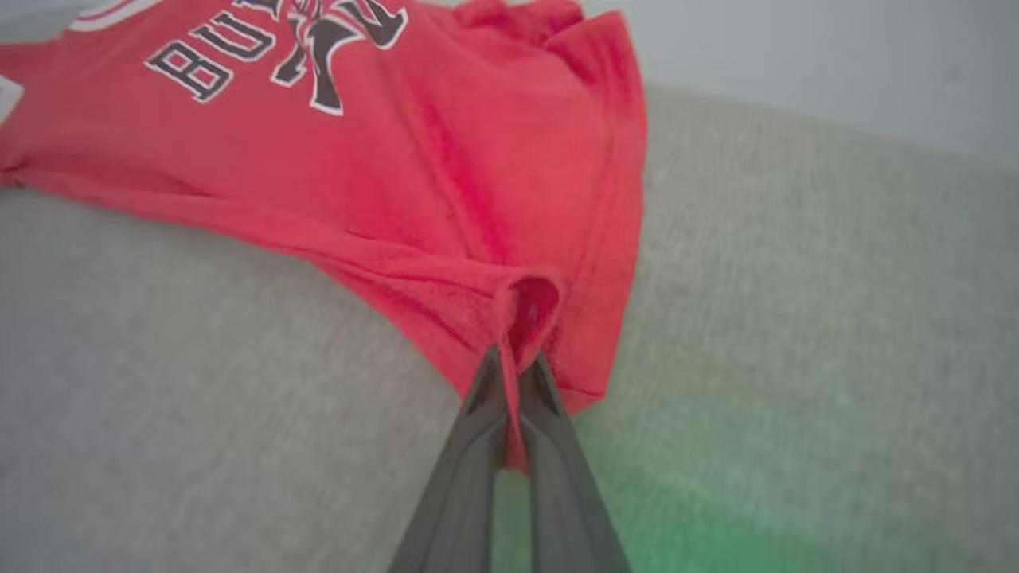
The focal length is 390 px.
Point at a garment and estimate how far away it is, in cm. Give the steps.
Location: (398, 138)
Edge pixels: (104, 205), (641, 205)
Size in pixels = 641 - 104 = 537 px
True size ≈ 22.4 cm
Depth = focal length · true size / size in pixels = 390 · 22.4 / 537 = 16.3 cm
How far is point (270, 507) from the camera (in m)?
0.107
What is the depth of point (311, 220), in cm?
14.7
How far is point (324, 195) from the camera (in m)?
0.154
